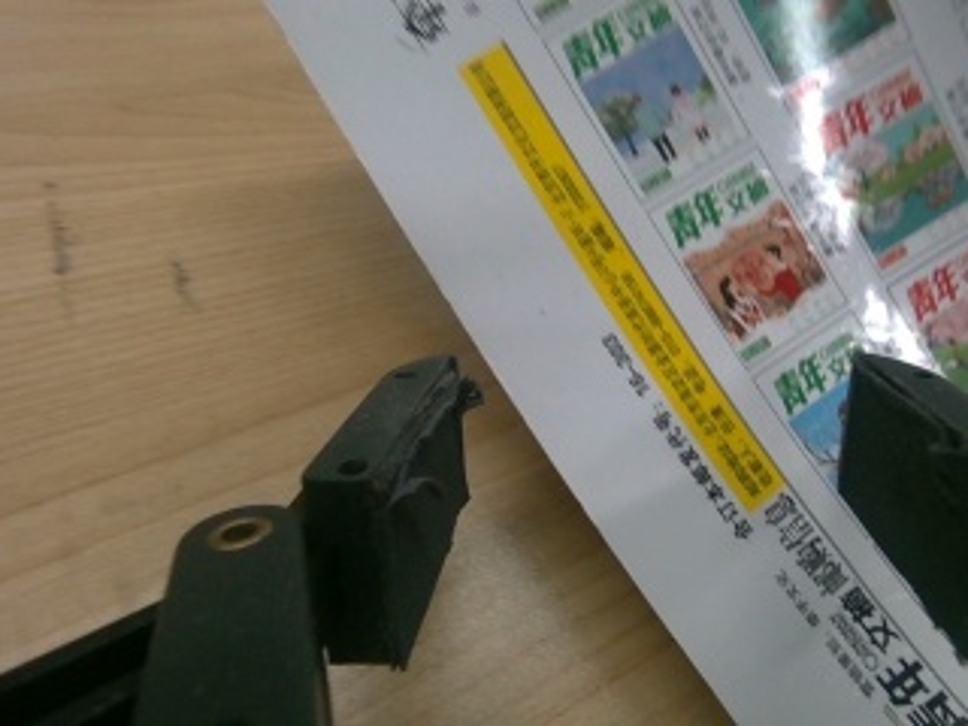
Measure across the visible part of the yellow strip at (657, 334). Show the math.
Actual size ≈ 8.5 cm
Endpoints: (479, 55), (764, 501)
Apparent size = sqrt((764 - 479)^2 + (501 - 55)^2) = 529 px
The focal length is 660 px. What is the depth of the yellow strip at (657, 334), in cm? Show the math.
Depth = focal length * actual size / apparent size = 660 * 8.5 / 529 = 10.6 cm
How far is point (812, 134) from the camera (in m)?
0.122
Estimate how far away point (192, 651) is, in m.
0.051
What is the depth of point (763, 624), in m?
0.100
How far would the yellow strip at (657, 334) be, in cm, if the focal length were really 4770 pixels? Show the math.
Depth = focal length * actual size / apparent size = 4770 * 8.5 / 529 = 76.6 cm
